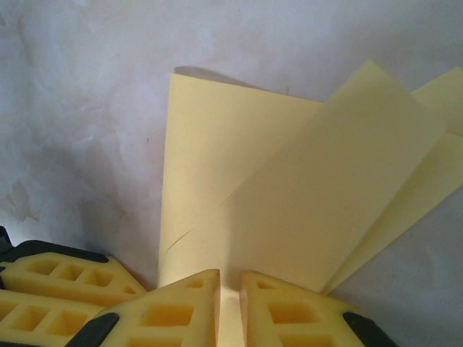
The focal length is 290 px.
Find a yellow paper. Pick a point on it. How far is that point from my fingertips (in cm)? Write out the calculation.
Where the fingertips would meet: pixel (233, 284), depth ≈ 9.3 cm
Yellow paper: pixel (331, 189), depth ≈ 6.7 cm
Forward = object depth − fingertip depth = 6.7 − 9.3 = -2.6 cm
Right of the fingertips ≈ 2.3 cm
Down from the fingertips ≈ -3.2 cm
Total distance = √(forward² + right² + down²) = √((-2.6)² + 2.3² + (-3.2)²) = 4.7 cm
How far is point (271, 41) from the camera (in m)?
0.069
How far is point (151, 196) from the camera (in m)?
0.109
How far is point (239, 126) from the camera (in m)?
0.078
